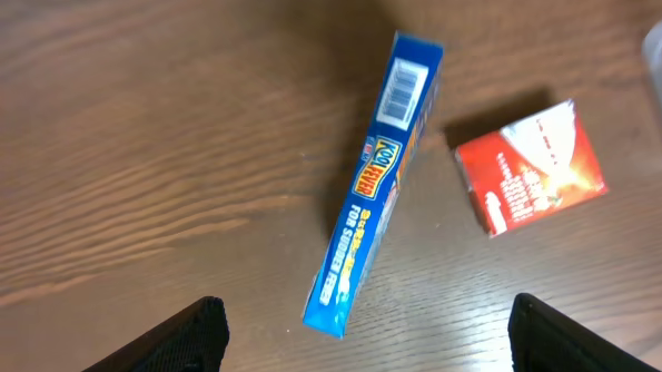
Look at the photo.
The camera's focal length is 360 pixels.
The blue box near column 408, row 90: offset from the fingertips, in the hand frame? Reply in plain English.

The end effector reaches the blue box near column 408, row 90 with its fingertips after moving 2.7 cm right, 3.3 cm up and 12.1 cm forward.

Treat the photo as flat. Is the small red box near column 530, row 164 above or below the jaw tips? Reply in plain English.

In the photo, the small red box near column 530, row 164 is above the jaw tips.

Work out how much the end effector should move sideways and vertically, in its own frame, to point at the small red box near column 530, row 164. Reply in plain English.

The sideways and vertical offset from the gripper's axis to the small red box near column 530, row 164 is 12.0 cm right and 2.5 cm down.

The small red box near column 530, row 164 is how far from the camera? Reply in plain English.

The scene depth at the small red box near column 530, row 164 is 25.2 cm.

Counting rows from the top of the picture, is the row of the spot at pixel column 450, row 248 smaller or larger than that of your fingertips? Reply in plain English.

The row number is smaller for the spot at pixel column 450, row 248.

